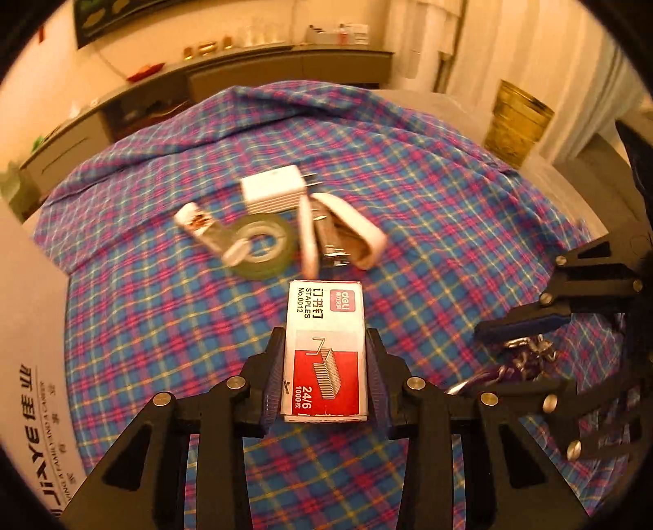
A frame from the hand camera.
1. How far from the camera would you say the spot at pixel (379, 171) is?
21.2 cm
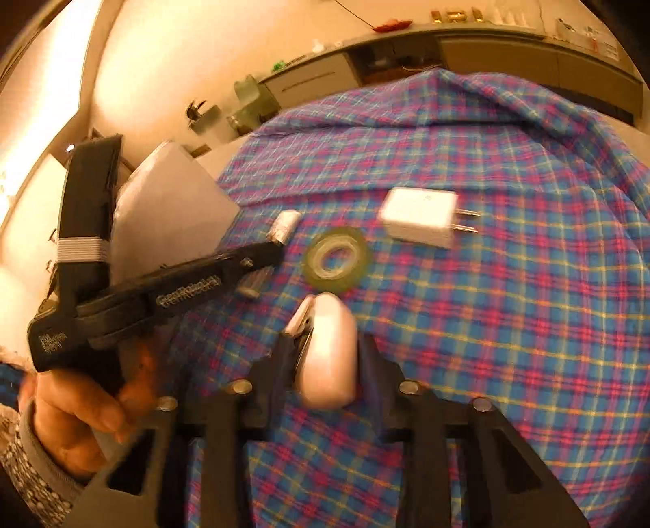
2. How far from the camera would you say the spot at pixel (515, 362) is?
8.8 cm
